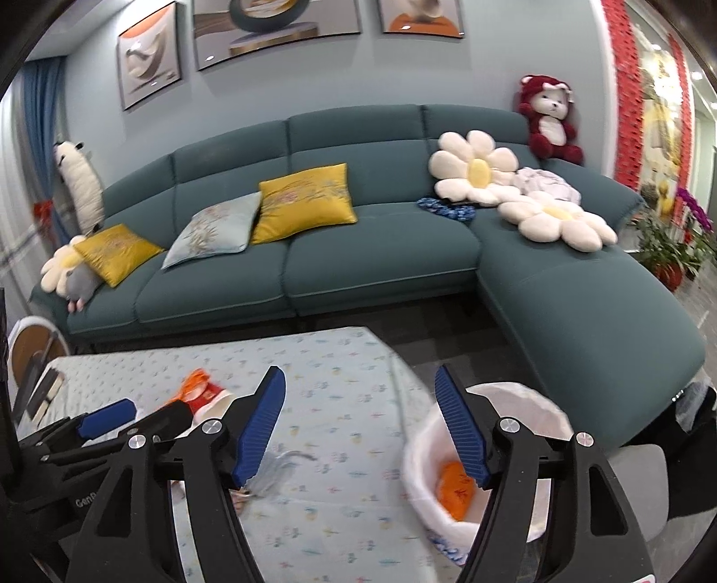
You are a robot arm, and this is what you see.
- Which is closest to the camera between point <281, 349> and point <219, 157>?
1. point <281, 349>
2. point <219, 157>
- 1.
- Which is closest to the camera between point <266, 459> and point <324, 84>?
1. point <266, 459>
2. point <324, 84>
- 1.
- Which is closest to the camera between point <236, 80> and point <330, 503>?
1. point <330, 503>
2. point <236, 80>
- 1.
